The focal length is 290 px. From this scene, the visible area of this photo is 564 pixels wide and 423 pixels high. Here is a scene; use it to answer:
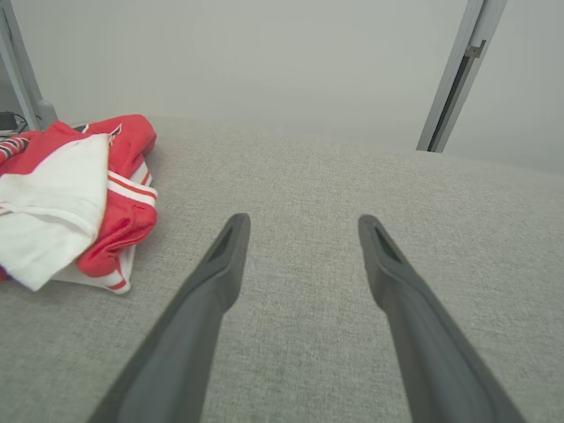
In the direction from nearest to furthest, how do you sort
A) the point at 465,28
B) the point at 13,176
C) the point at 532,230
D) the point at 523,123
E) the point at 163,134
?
the point at 13,176 → the point at 532,230 → the point at 163,134 → the point at 465,28 → the point at 523,123

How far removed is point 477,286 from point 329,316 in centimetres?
11.3

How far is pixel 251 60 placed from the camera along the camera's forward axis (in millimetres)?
644

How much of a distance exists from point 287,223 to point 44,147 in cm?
21.6

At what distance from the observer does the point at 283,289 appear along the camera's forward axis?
0.631 ft

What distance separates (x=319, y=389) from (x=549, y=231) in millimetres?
265

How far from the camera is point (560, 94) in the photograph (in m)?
0.56

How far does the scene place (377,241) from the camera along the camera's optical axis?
0.288 feet

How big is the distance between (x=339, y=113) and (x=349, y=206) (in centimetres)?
48.1

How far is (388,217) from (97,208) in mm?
220

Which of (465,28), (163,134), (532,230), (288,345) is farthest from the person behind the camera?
(465,28)

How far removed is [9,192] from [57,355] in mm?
110

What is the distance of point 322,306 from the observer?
0.18 m

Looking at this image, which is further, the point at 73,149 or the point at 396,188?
the point at 396,188

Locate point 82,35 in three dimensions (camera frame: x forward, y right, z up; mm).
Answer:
(675, -453, 401)

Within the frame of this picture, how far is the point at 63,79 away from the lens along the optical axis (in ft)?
2.47

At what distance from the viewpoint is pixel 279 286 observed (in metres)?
0.19

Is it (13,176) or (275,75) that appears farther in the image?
(275,75)

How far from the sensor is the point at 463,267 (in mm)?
208

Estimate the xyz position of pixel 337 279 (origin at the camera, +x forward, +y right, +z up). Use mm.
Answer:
(199, 39, -47)

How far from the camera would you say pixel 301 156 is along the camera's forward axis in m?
0.35

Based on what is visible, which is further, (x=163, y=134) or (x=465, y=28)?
(x=465, y=28)

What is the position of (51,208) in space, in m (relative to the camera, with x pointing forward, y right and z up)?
(0.184, -0.137, 0.002)
